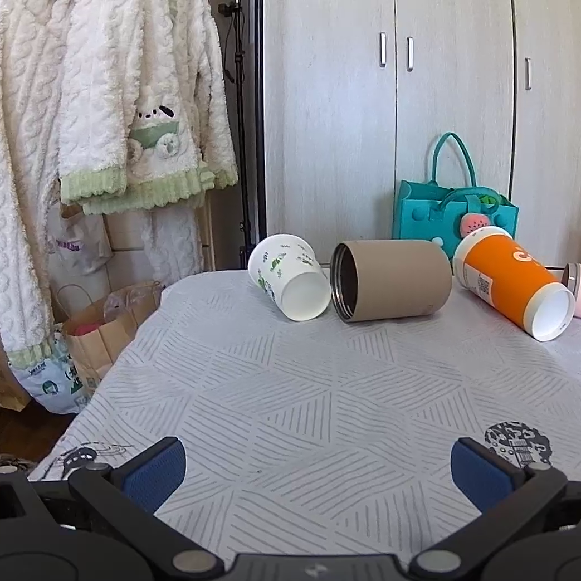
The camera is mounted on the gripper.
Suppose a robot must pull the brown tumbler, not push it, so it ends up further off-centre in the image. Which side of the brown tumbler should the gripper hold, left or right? right
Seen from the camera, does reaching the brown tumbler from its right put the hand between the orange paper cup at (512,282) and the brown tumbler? yes
